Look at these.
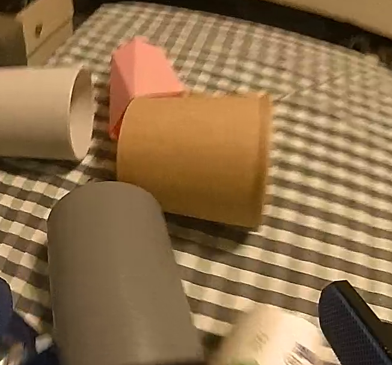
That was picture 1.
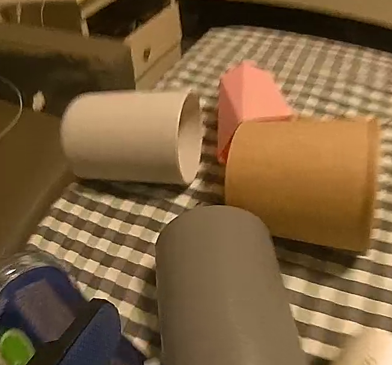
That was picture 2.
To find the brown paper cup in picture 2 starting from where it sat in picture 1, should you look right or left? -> right
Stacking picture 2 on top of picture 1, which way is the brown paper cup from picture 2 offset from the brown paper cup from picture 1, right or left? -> right
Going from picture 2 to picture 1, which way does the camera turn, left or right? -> right
